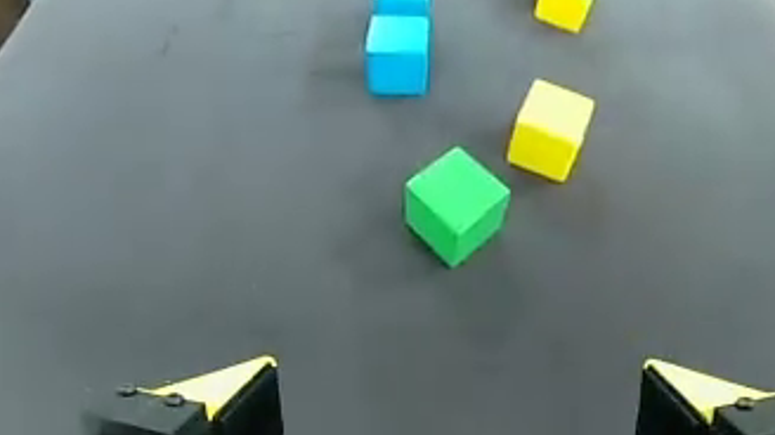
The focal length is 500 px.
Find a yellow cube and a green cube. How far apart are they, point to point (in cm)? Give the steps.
Yellow cube: pixel (554, 121), depth ≈ 22.0 cm
Green cube: pixel (452, 199), depth ≈ 19.3 cm
Gap in the image plane ≈ 5.7 cm
Depth gap = 22.0 - 19.3 = 2.7 cm
Straight-line distance = sqrt(gap in the image plane^2 + depth gap^2) = sqrt(5.7^2 + 2.7^2) = 6.3 cm
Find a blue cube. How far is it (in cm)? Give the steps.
Location: (395, 39)
Edges: (367, 55), (428, 55)
Apparent size = 428 - 367 = 61 px
Actual size ≈ 3.0 cm
Distance = focal length * actual size / apparent size = 500 * 3.0 / 61 = 24.6 cm
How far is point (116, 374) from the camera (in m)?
0.164
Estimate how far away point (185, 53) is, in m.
0.269
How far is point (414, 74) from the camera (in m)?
0.248
